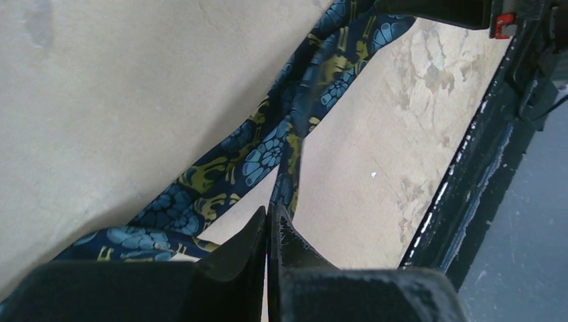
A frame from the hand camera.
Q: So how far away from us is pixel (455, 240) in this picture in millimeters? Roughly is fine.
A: It's roughly 354 mm from the lens.
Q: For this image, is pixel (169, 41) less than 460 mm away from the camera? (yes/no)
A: yes
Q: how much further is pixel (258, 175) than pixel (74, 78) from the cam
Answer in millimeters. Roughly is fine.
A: Roughly 56 mm farther from the camera.
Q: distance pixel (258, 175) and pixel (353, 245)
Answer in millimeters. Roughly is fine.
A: About 132 mm apart.
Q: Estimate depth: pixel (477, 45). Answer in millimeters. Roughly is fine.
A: It's 326 mm away.
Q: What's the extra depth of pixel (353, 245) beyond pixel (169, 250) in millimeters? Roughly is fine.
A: Estimated 92 mm.
